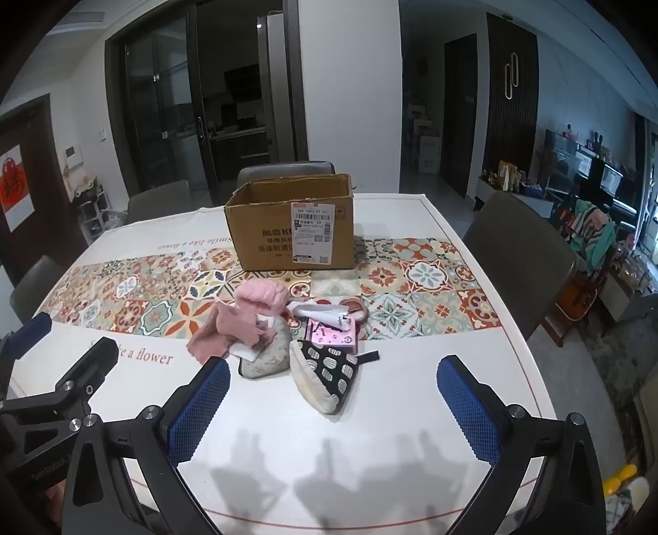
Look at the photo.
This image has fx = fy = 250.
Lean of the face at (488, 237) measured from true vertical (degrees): 26°
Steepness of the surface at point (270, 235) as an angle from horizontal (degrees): 89°
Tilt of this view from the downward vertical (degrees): 53°
